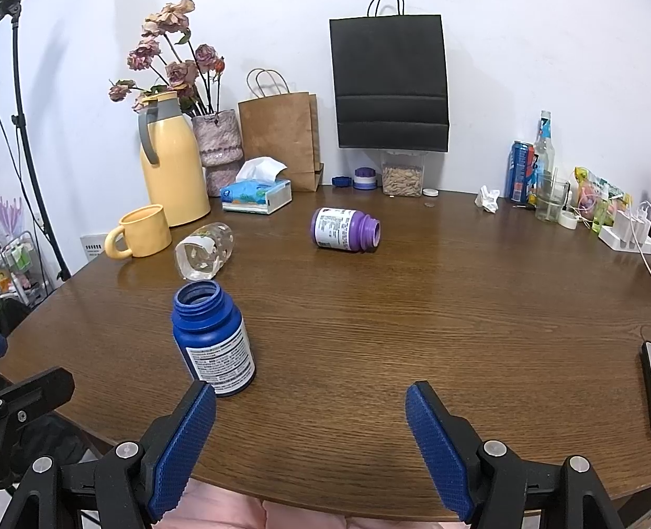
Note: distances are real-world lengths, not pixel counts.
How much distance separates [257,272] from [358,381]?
0.244 metres

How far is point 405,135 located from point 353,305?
0.453m

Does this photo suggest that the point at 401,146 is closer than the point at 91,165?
Yes

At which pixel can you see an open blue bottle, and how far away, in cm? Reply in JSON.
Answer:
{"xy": [213, 338], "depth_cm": 23.6}

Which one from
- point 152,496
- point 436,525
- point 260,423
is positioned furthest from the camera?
point 260,423

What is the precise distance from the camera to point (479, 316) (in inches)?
13.77

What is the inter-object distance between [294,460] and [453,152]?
797 mm

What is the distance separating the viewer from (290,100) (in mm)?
735

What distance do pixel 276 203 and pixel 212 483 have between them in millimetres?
581

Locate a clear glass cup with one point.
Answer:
(204, 256)

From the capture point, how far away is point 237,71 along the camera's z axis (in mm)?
754

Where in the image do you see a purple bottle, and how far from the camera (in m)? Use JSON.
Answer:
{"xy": [345, 231], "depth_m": 0.472}

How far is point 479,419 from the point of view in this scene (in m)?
0.229

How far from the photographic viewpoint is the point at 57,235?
1.207 metres

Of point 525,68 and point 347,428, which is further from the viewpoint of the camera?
point 525,68

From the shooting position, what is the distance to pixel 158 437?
7.0 cm

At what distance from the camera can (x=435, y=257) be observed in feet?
1.583

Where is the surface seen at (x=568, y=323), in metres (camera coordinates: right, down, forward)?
(0.315, 0.066, 0.324)

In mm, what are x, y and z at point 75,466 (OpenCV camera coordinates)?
(-69, 53, 54)

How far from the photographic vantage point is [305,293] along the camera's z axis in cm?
41.1

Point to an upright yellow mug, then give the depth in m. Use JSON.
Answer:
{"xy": [141, 232], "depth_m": 0.526}
